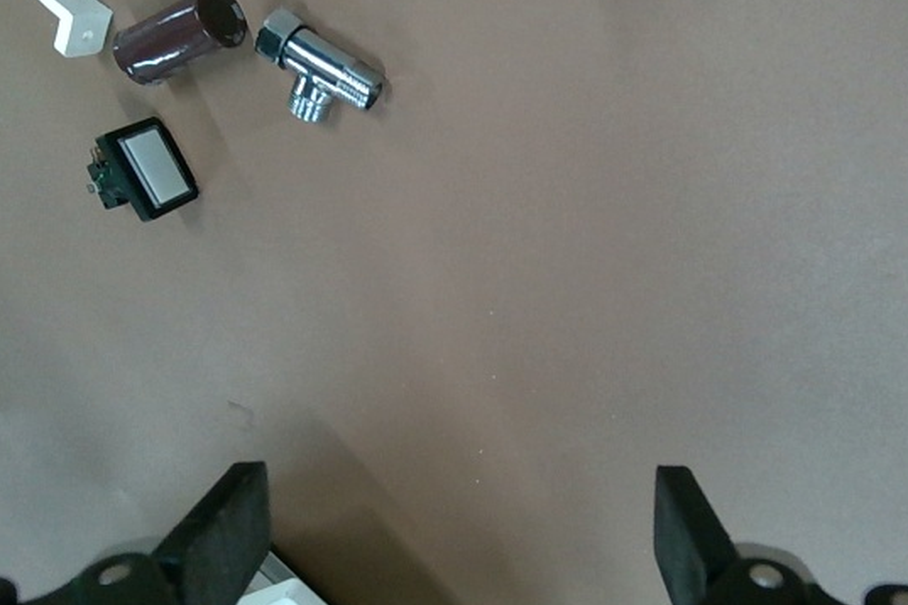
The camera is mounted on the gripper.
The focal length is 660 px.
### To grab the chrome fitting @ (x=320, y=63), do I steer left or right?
Left for the chrome fitting @ (x=320, y=63).

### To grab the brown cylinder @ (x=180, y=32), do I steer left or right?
Left for the brown cylinder @ (x=180, y=32).

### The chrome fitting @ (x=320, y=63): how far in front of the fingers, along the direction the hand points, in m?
0.146 m.

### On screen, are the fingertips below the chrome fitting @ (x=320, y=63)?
Yes.

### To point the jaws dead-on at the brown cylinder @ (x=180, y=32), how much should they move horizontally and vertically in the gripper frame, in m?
Go 0.139 m to the left and 0.152 m up.

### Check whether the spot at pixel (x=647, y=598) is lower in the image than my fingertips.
Yes.

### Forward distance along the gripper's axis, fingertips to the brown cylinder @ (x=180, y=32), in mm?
Roughly 151 mm ahead of the tips.

